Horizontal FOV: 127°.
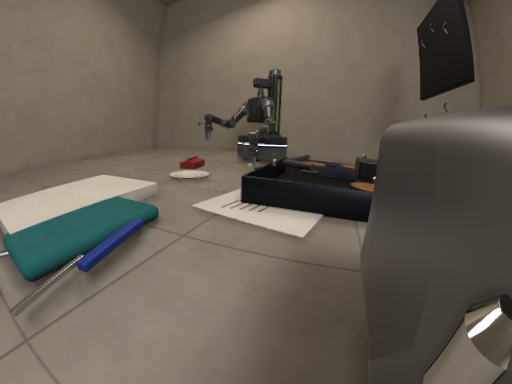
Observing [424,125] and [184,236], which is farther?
[184,236]

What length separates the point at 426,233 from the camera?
0.344ft

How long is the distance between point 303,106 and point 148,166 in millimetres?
2004

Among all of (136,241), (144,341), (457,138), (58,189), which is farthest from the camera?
(58,189)

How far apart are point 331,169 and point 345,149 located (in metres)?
1.315

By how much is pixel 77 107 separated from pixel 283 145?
100.95 inches

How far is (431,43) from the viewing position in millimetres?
1246

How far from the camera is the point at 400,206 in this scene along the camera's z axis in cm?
16.1

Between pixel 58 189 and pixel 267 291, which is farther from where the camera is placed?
pixel 58 189

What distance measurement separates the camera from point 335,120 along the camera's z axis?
105.58 inches

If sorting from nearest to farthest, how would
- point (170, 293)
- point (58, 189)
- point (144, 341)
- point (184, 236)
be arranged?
point (144, 341) < point (170, 293) < point (184, 236) < point (58, 189)

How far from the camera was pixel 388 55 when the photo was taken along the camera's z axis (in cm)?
223.0

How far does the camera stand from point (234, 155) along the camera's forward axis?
2735 mm

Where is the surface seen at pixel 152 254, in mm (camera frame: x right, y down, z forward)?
(-259, 157, 525)

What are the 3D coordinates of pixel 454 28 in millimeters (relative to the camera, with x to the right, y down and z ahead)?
(1314, -1082, 838)

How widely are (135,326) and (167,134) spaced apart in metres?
3.671

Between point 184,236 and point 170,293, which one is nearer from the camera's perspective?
point 170,293

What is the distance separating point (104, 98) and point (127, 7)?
151.6 cm

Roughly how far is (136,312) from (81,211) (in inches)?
18.66

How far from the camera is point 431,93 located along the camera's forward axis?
4.630 ft

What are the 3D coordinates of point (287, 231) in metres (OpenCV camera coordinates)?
(0.096, 0.120, 0.691)

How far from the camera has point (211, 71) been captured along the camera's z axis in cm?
304.7

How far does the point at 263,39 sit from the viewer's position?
2697 mm
